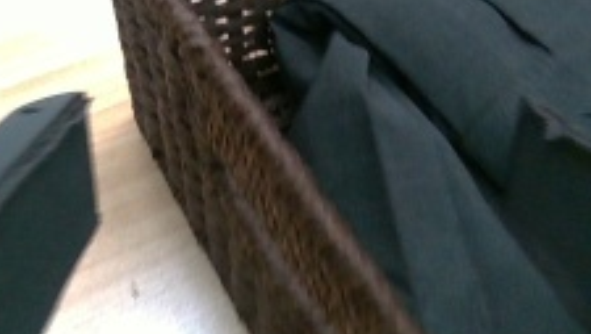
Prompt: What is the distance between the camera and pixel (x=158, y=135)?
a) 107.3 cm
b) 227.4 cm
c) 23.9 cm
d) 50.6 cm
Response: c) 23.9 cm

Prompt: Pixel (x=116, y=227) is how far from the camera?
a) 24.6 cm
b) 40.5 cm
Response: a) 24.6 cm

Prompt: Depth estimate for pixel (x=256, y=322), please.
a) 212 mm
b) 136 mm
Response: a) 212 mm

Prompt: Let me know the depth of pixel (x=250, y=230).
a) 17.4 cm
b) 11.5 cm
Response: a) 17.4 cm

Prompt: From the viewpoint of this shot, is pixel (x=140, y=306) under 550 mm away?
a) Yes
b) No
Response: a) Yes

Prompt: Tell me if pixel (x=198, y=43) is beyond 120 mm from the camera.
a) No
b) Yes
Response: b) Yes

